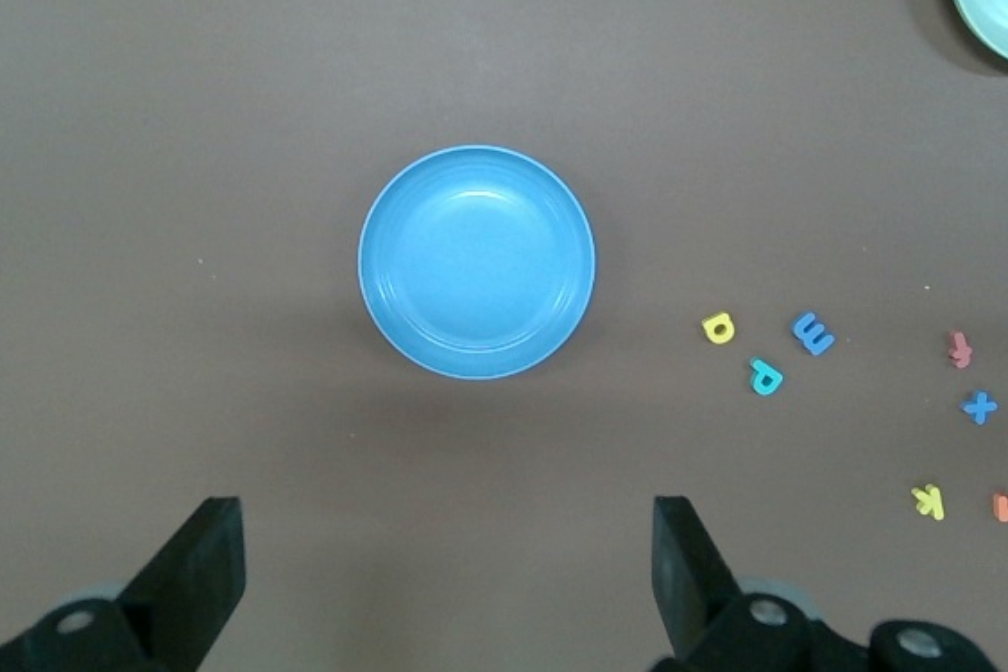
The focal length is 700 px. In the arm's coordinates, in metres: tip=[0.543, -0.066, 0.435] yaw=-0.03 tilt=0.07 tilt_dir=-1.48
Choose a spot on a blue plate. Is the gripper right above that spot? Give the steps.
Blue plate: pixel (477, 262)
Spot straight below the gripper: (478, 242)
Offset right in the picture ≈ -0.001 m
Offset up in the picture ≈ -0.018 m
Picture right, in the arm's axes = (cos(yaw), sin(yaw)) = (cos(-0.03), sin(-0.03)) = (1.000, -0.030)
Picture up, in the arm's axes = (-sin(yaw), cos(yaw)) = (0.030, 1.000)
Move = offset right × picture right + offset up × picture up = -0.001 × (1.000, -0.030) + (-0.018) × (0.030, 1.000) = (-0.002, -0.018) m
Target = tip + move = (0.543, -0.066) + (-0.002, -0.018) = (0.541, -0.084) m
Distance to move = √((-0.002)² + (-0.018)²) = 0.018 m
Lined up (within 0.02 m)? 0.018 < 0.02, so yes
